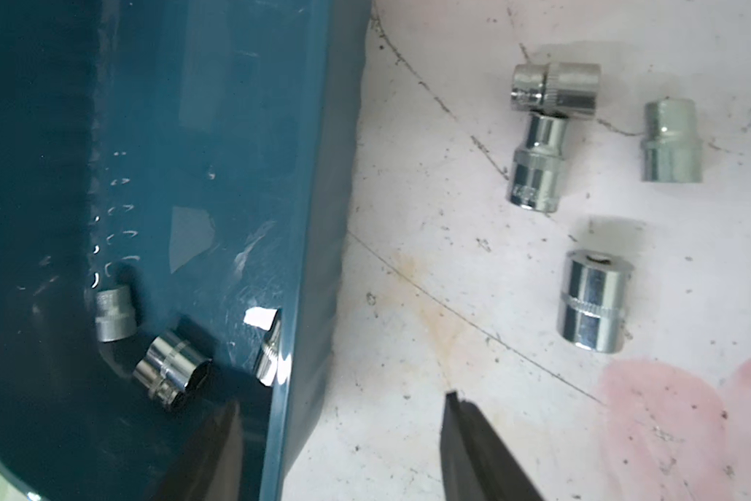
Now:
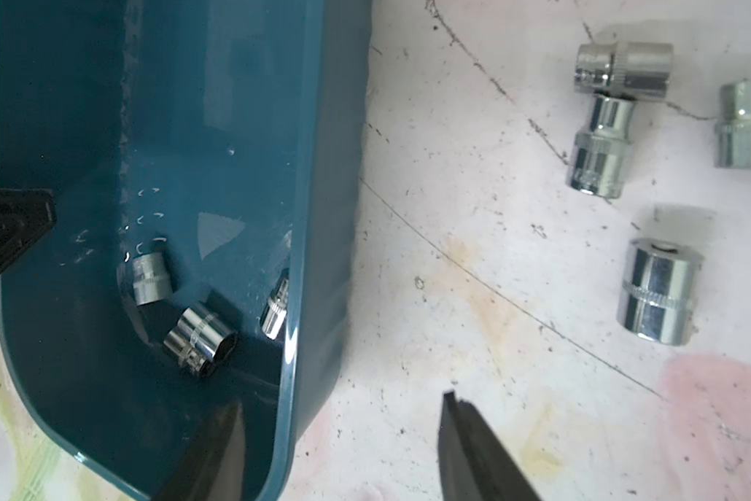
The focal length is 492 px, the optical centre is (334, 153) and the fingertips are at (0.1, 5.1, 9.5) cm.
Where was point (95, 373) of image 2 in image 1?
[59, 404]
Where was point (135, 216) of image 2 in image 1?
[105, 235]
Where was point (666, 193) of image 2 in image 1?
[599, 206]
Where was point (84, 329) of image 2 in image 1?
[50, 356]
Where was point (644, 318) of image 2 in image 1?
[581, 328]
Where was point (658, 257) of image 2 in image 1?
[591, 269]
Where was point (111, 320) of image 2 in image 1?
[78, 348]
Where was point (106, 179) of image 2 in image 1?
[74, 198]
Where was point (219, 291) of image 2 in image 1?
[190, 317]
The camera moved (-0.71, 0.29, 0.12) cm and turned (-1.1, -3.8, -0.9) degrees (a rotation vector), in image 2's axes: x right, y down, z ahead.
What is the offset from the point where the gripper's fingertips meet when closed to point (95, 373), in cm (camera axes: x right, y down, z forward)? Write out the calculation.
Match in image 1: (59, 404)
Lens distortion: small
Corrected for the turn = (59, 404) rotated by (1.1, 3.8, 0.9) degrees = (99, 380)
Parallax in y = 380 − 373 = 7 px, too small to triangulate
Depth ≈ 24.2 cm
Right of the camera ≈ -11.8 cm
Down from the camera ≈ 10.1 cm
From the fingertips = (right, down, depth) − fingertips = (-11.8, 10.1, 24.2) − (0.1, 5.1, 9.5) = (-11.9, 5.0, 14.7) cm
Between the fingers? no
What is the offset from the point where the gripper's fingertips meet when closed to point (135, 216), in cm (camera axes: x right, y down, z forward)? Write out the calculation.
Match in image 1: (105, 235)
Lens distortion: small
Corrected for the turn = (105, 235) rotated by (1.1, 3.8, 0.9) degrees = (143, 220)
Parallax in x = 143 − 135 = 8 px, too small to triangulate
Depth ≈ 26.5 cm
Right of the camera ≈ -10.7 cm
Down from the camera ≈ 3.2 cm
From the fingertips = (right, down, depth) − fingertips = (-10.7, 3.2, 26.5) − (0.1, 5.1, 9.5) = (-10.8, -1.9, 17.0) cm
Between the fingers? no
